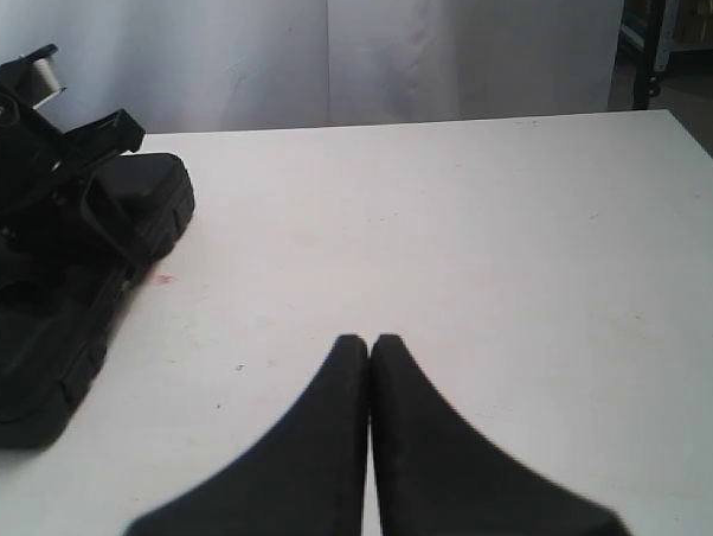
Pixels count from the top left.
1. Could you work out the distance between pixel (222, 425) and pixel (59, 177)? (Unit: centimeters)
roughly 17.9 centimetres
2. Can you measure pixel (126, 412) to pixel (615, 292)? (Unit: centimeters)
roughly 33.2 centimetres
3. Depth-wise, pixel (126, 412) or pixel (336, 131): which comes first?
pixel (126, 412)
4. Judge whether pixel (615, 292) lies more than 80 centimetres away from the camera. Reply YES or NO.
NO
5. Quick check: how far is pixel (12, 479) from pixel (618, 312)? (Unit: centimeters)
roughly 38.0 centimetres
